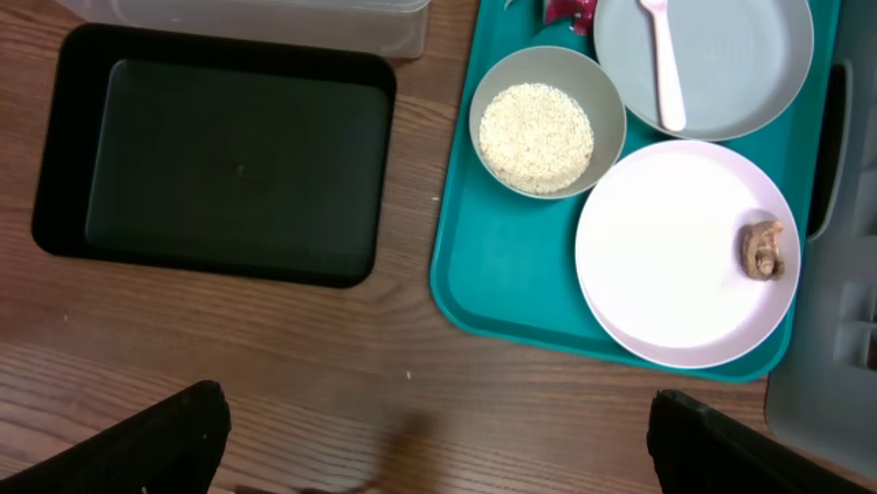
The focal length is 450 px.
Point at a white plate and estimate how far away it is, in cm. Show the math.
Location: (677, 303)
Endpoints: (687, 142), (687, 367)
Span in the image = 367 - 142 = 225 px
Physical span ~ 18.5 cm
Depth = focal length * physical span / span in the image = 450 * 18.5 / 225 = 37.0 cm
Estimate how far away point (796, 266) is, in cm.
35.9
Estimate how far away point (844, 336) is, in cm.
32.2
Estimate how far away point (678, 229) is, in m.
0.380
